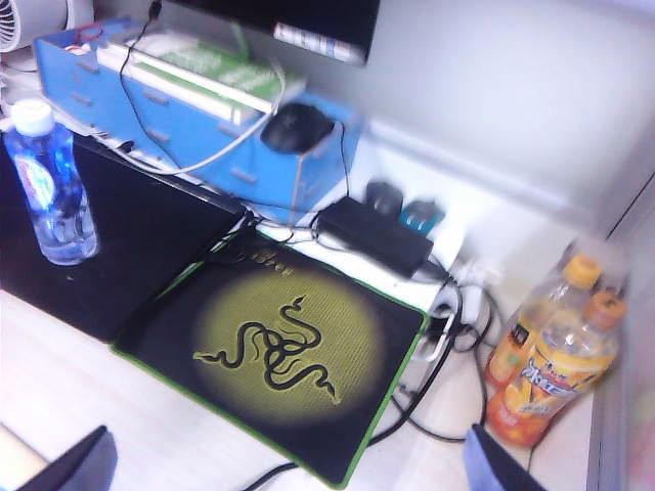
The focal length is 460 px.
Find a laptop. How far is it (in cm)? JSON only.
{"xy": [134, 247], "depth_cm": 55.9}
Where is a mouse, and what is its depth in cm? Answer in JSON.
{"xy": [298, 127], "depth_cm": 61.8}
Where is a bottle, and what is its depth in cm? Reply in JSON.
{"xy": [51, 184], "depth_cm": 44.6}
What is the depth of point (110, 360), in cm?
54.0
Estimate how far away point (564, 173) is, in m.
0.685
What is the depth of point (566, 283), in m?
0.498
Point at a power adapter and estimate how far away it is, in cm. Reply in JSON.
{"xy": [374, 235], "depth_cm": 65.0}
